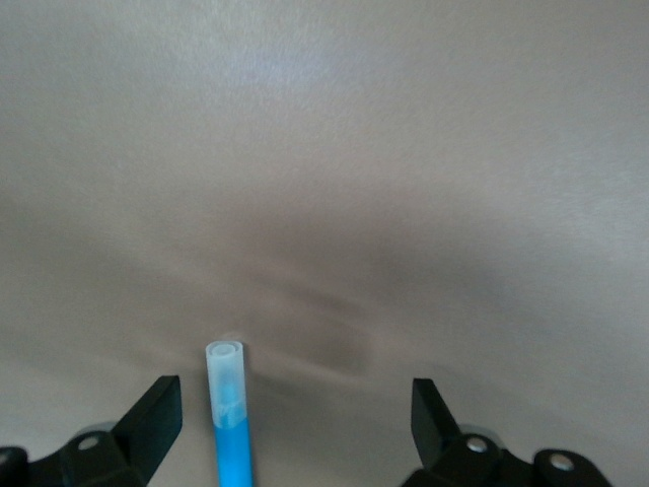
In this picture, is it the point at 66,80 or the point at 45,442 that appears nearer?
the point at 66,80

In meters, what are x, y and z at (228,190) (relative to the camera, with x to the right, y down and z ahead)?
(-0.039, -0.022, 0.157)

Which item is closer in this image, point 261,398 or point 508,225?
point 508,225

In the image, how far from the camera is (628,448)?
184 mm

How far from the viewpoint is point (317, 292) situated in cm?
16.7

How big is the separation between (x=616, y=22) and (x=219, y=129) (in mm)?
149

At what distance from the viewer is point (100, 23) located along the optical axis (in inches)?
5.61

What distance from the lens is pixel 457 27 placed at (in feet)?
0.462

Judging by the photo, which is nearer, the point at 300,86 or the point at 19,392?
the point at 300,86

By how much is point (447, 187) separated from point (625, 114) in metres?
0.071

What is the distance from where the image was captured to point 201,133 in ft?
0.497

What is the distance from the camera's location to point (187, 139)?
152 mm

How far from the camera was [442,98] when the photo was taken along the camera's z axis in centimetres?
14.7

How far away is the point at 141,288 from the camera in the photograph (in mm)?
168

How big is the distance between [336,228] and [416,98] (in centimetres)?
5.8

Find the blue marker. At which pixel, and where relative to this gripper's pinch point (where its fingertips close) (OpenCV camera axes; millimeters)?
[230, 416], offset (-32, 16, 10)

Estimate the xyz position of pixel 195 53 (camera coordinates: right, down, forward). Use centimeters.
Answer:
(-4.9, -7.1, 14.4)

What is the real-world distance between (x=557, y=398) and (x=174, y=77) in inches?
8.37
